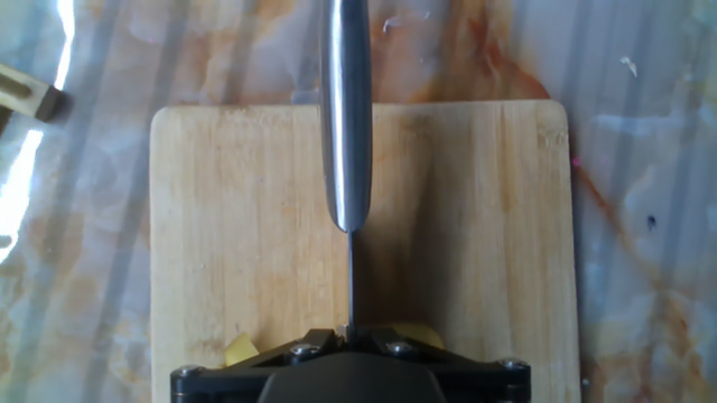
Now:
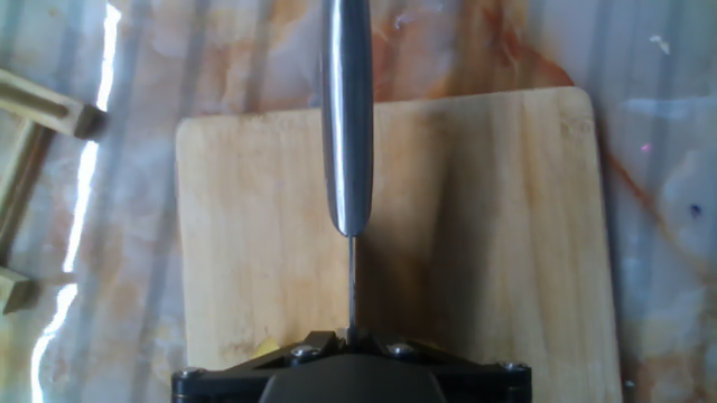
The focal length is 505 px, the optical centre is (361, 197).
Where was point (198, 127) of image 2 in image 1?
[177, 116]
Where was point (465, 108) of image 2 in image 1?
[448, 113]
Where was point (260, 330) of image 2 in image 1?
[231, 327]
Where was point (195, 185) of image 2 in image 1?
[169, 175]
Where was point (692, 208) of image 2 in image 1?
[649, 219]
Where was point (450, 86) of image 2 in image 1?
[433, 92]
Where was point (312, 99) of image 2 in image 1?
[295, 95]
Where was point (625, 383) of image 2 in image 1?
[582, 381]
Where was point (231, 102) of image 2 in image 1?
[210, 93]
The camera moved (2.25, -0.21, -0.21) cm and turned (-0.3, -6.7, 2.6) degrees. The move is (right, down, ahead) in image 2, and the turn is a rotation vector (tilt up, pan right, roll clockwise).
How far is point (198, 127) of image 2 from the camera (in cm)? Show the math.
Match in image 1: (177, 116)
Lens distortion: small
With the camera's turn undone = (177, 116) rotated by (0.3, 6.7, -2.6) degrees = (238, 123)
Shift in x = 238 - 198 = 40 px
Pixels from centre = 238 - 361 = -123 px
Depth = (focal length * move right - pixels from centre * move ahead) / shift = (505 * 2.25 - (-123) * (-0.21)) / 40 = (1136.25 - 25.83) / 40 = 1110.42 / 40 = 27.8 cm
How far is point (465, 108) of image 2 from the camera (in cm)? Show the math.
Match in image 1: (448, 113)
Lens distortion: small
With the camera's turn undone = (448, 113) rotated by (0.3, 6.7, -2.6) degrees = (506, 103)
Shift in x = 506 - 465 = 41 px
Pixels from centre = 506 - 361 = 145 px
Depth = (focal length * move right - pixels from centre * move ahead) / shift = (505 * 2.25 - 145 * (-0.21)) / 41 = (1136.25 - (-30.45)) / 41 = 1166.7 / 41 = 28.5 cm
